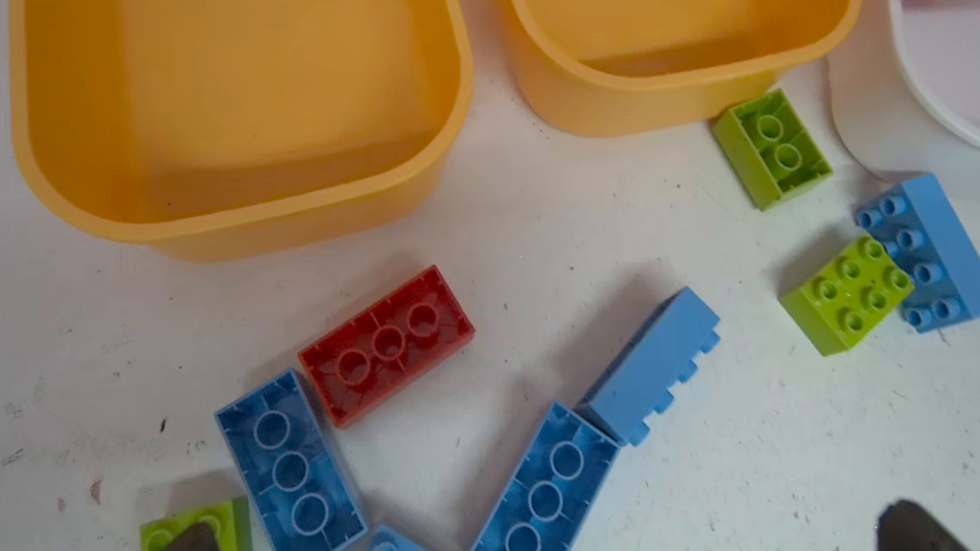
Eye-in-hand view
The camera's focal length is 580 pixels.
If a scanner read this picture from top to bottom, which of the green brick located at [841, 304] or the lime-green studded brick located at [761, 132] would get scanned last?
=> the green brick
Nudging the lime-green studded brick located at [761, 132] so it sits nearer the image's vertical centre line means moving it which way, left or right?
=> left
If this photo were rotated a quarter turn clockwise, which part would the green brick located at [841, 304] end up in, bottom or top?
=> bottom
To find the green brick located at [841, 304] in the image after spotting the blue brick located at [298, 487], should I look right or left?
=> right
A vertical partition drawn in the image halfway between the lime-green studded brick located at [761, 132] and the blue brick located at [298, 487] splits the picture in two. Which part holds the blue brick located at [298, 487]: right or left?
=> left
